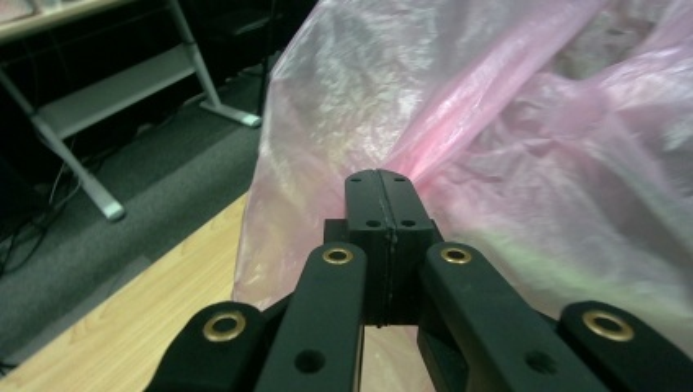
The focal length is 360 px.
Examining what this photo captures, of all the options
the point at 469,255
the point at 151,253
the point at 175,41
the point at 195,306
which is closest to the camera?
the point at 469,255

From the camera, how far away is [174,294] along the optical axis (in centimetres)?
35.3

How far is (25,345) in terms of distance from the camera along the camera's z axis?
1.077 metres

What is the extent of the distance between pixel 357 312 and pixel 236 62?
225.7 cm

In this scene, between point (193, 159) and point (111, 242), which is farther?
point (193, 159)

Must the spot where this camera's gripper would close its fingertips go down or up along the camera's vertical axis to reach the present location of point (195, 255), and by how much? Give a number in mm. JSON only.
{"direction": "down", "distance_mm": 58}

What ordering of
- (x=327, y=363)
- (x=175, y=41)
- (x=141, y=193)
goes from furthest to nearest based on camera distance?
(x=175, y=41), (x=141, y=193), (x=327, y=363)

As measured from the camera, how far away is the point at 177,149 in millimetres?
1774

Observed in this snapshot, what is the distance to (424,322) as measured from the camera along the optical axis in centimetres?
8.2

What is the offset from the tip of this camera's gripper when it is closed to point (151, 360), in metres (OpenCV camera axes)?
(-0.179, 0.135, 0.191)

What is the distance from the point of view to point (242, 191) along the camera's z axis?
4.853 feet

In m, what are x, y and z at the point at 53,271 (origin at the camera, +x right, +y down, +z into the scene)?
(-1.063, 0.275, 1.275)

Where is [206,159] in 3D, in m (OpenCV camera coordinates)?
(-0.662, -0.175, 1.680)

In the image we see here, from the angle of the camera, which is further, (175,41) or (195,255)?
(175,41)

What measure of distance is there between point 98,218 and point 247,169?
2.088 ft

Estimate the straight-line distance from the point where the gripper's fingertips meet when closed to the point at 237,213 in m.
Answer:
0.344

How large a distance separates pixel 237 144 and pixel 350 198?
1747 mm

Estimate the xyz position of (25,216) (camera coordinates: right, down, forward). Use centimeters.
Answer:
(-123.8, 7.8, 135.7)

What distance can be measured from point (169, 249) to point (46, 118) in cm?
78.4

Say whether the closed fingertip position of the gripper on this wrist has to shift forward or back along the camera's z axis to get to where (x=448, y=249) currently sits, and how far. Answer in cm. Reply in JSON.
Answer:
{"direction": "back", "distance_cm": 3.6}

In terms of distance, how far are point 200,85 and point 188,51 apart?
280 mm

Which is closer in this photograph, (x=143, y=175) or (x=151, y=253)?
(x=151, y=253)

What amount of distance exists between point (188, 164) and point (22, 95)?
63.6 cm

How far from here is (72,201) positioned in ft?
5.129

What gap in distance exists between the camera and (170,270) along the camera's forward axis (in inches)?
14.78

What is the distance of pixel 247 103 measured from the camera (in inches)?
78.01

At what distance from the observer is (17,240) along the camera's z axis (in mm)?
1414
